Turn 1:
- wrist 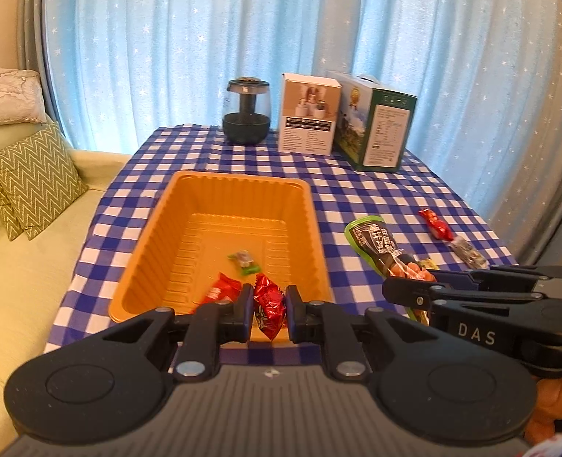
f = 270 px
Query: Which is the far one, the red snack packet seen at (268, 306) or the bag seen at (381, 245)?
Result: The bag.
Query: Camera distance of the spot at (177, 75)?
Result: 84.8cm.
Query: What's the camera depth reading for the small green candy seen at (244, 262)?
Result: 34.9cm.
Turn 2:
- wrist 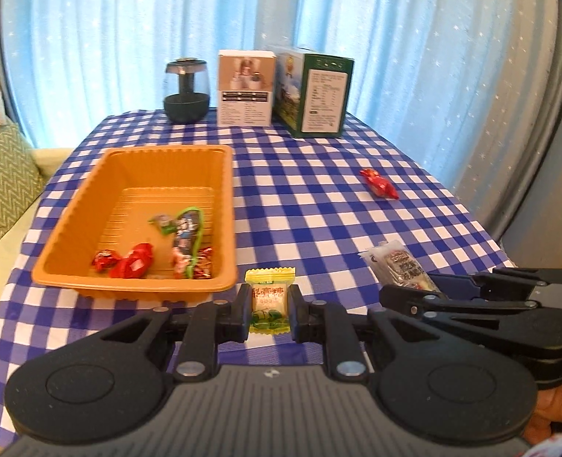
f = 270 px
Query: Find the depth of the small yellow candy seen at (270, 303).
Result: 13.5cm.
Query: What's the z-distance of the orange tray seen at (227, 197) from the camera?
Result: 31.5cm.
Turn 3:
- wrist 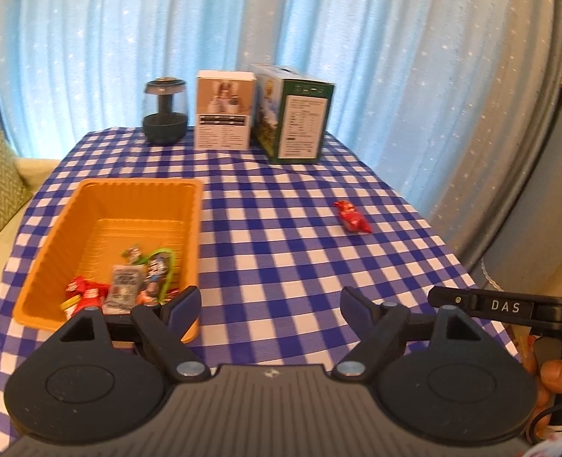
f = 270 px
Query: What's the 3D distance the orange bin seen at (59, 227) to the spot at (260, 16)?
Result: 72.4cm.
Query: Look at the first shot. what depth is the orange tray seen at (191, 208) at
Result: 42.7cm.
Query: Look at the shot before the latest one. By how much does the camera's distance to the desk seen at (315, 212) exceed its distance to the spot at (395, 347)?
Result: 34.9cm.
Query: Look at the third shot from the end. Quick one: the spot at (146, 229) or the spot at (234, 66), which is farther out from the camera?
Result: The spot at (234, 66).
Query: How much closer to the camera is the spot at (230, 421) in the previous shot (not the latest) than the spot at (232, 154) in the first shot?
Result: 58.1cm.
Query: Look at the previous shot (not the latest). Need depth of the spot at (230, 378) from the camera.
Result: 5.7cm.
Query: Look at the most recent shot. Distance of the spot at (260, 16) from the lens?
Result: 60.2cm.
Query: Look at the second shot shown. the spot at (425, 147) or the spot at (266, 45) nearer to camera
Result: The spot at (266, 45).
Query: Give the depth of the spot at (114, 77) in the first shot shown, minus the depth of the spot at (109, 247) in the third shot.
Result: 50.8cm.
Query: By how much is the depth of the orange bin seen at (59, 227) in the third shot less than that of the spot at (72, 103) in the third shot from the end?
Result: 64.4cm.
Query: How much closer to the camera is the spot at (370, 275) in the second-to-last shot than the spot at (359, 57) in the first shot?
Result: 43.8cm.
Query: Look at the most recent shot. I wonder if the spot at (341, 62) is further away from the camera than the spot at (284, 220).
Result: Yes.
